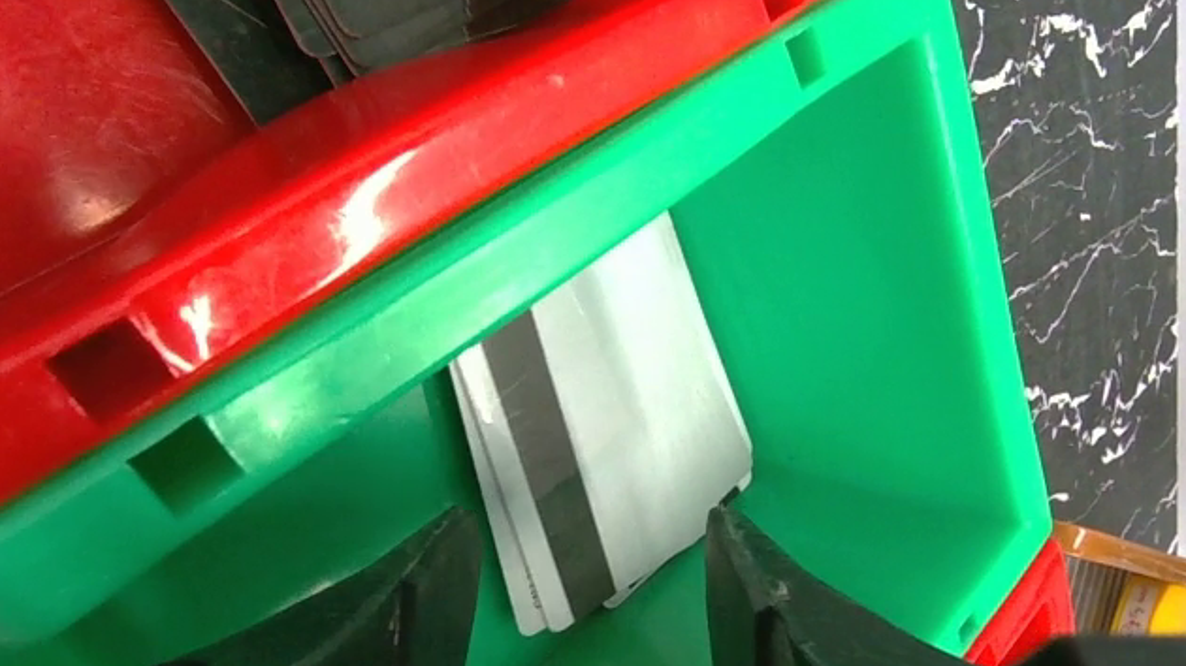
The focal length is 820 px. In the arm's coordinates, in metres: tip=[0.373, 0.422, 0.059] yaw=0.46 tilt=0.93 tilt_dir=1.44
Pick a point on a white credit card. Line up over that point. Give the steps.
White credit card: at (609, 443)
Going straight down, the gripper lands at: (515, 498)
Gap right in the picture ≈ 0.024 m
Gap up in the picture ≈ 0.009 m
Picture right, in the arm's axes = (cos(yaw), sin(yaw)) = (cos(0.46), sin(0.46)) = (0.896, 0.444)
Picture up, in the arm's axes = (-sin(yaw), cos(yaw)) = (-0.444, 0.896)
Move = gap right × picture right + gap up × picture up = 0.024 × (0.896, 0.444) + 0.009 × (-0.444, 0.896) = (0.018, 0.019) m
New position = tip + move = (0.373, 0.422) + (0.018, 0.019) = (0.391, 0.441) m
Distance to move = √(0.018² + 0.019²) = 0.026 m
Lined up before moving (within 0.02 m)? 0.026 ≥ 0.02, so no
